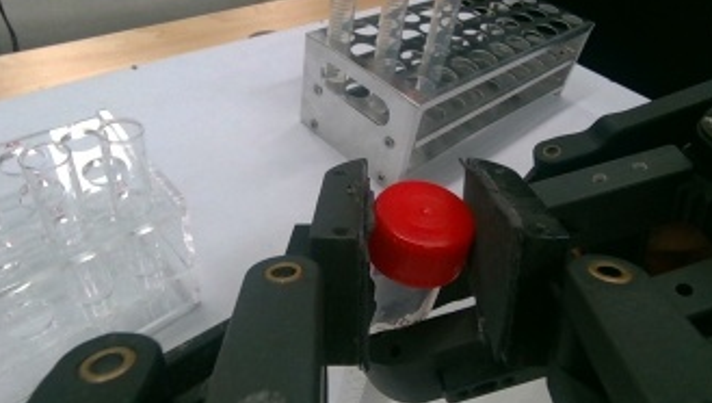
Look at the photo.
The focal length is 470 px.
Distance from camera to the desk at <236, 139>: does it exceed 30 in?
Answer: Nope.
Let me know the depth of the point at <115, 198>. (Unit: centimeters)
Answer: The depth is 19.4 cm.
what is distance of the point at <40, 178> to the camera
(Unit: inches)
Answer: Its depth is about 7.6 in.
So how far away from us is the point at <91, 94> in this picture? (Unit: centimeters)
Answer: Around 35.3 cm.
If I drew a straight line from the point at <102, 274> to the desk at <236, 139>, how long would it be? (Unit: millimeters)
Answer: My estimate is 168 mm.
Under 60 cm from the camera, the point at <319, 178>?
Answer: Yep.
